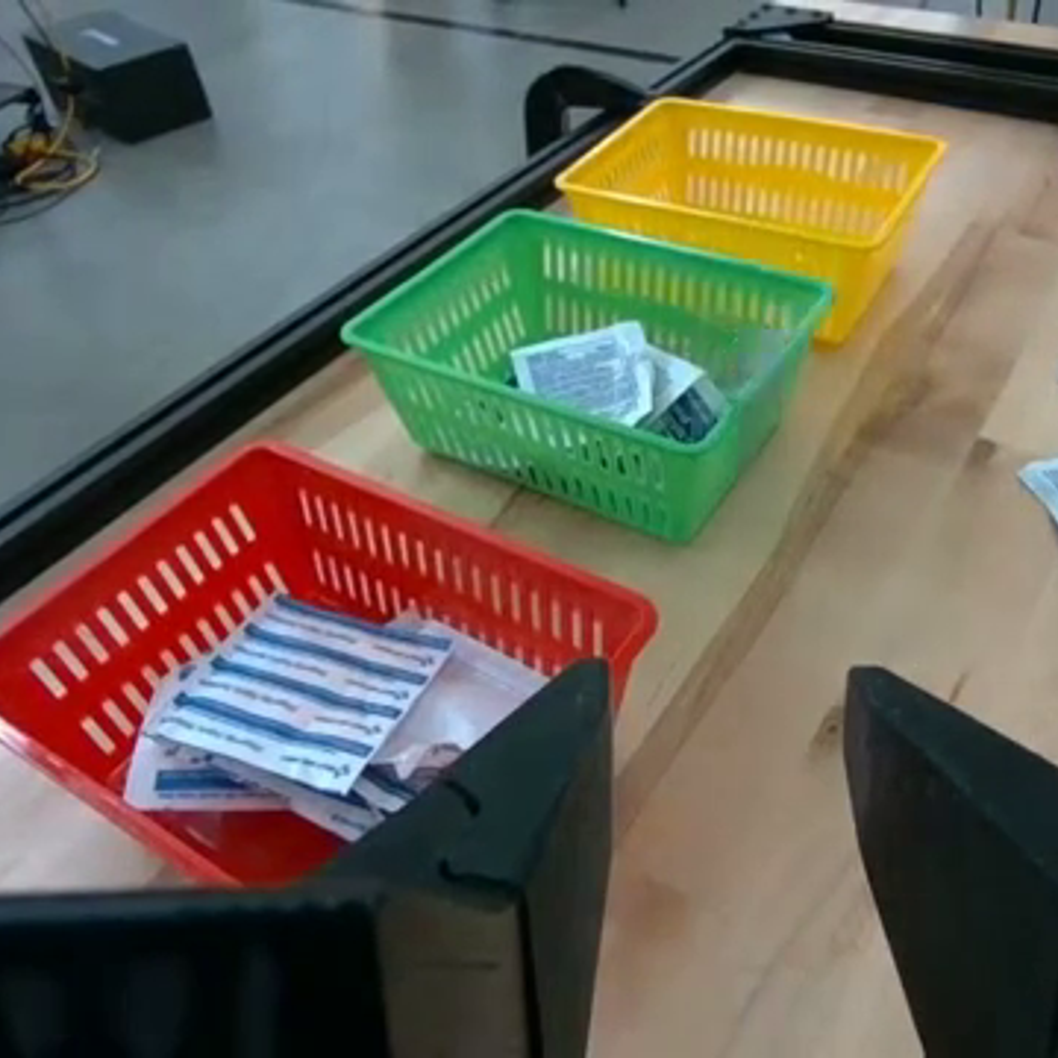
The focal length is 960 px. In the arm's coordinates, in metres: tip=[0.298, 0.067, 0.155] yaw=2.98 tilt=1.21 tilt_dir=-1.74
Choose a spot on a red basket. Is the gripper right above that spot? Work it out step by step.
Red basket: pixel (307, 677)
Where the gripper would land: below the image
Error right in the image: about -0.105 m
Error up in the image: about 0.105 m
Image right, in the arm's axes = (cos(yaw), sin(yaw)) = (cos(2.98), sin(2.98)) = (-0.987, 0.161)
Image up, in the arm's axes = (-sin(yaw), cos(yaw)) = (-0.161, -0.987)
Move = error right * image right + error up * image up = -0.105 * (-0.987, 0.161) + 0.105 * (-0.161, -0.987) = (0.087, -0.121) m
Goal = tip + move = (0.298, 0.067) + (0.087, -0.121) = (0.385, -0.054) m
Distance to move = sqrt(0.087^2 + (-0.121)^2) = 0.149 m
Lined up (within 0.02 m)? 0.149 >= 0.02, so no
